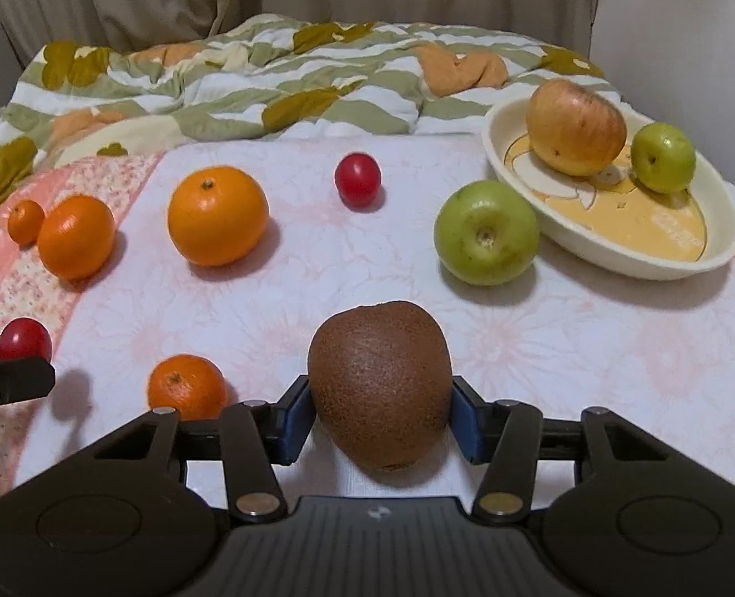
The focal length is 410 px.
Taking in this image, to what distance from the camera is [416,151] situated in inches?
11.54

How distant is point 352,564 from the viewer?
0.046 meters

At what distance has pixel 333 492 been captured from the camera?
152 millimetres

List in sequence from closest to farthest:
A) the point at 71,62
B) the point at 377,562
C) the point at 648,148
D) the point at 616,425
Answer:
the point at 377,562, the point at 616,425, the point at 648,148, the point at 71,62

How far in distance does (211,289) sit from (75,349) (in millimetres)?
94

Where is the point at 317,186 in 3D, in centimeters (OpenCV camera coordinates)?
(-3.4, -7.5, 27.1)

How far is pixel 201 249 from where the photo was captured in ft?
0.679

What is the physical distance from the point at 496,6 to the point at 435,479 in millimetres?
1490

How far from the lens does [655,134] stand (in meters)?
0.226

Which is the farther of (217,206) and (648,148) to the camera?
(648,148)

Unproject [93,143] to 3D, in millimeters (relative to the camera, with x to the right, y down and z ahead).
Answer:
(-537, -297, 637)

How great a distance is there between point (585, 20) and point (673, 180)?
1211 mm

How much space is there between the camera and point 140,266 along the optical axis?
23.5 cm

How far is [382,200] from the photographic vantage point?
26.0 cm

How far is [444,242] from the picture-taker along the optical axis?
19.4 centimetres

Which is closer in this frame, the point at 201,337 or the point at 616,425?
the point at 616,425

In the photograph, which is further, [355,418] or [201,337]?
[201,337]

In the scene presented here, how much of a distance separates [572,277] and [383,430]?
0.512 feet

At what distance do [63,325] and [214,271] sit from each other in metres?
0.110

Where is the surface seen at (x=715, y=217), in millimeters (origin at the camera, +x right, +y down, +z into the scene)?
(253, -57, 217)

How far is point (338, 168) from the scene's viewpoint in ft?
0.818

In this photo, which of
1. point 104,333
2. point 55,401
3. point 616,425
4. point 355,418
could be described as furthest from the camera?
point 104,333

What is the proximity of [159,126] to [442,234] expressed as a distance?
27.34 inches
